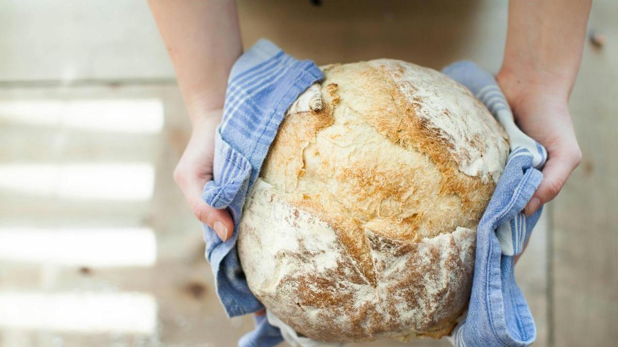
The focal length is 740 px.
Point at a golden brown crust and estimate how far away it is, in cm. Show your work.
Pixel: (372, 205)
Opposite edges: (318, 339), (429, 72)
Size in the image = sqrt((429 - 318)^2 + (339 - 72)^2) = 289 px
Actual size: about 26.0 cm
Distance = focal length * actual size / size in the image = 740 * 26.0 / 289 = 66.6 cm
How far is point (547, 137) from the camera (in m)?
0.763
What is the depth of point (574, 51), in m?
0.778
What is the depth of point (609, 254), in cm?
97.9
